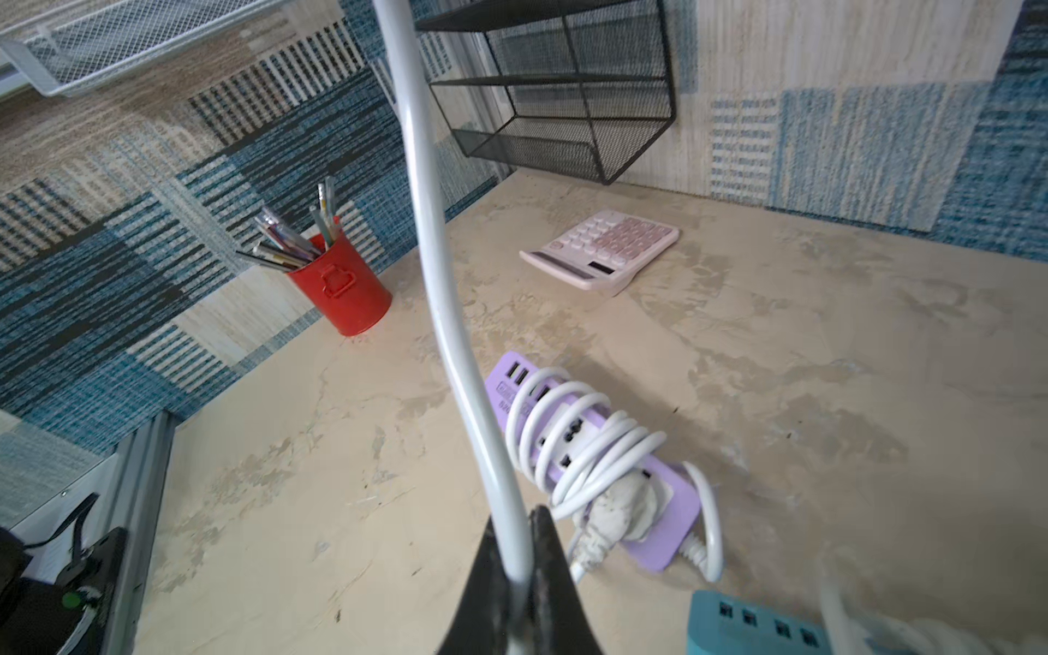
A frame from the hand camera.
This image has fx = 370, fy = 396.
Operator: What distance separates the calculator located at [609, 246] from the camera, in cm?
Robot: Looks like 41.2 cm.
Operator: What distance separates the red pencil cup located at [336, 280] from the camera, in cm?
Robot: Looks like 48.9 cm.
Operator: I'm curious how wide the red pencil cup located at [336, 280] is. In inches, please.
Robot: Around 4.4 in, I'd say.
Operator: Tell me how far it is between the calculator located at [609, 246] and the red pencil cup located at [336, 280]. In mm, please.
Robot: 352 mm
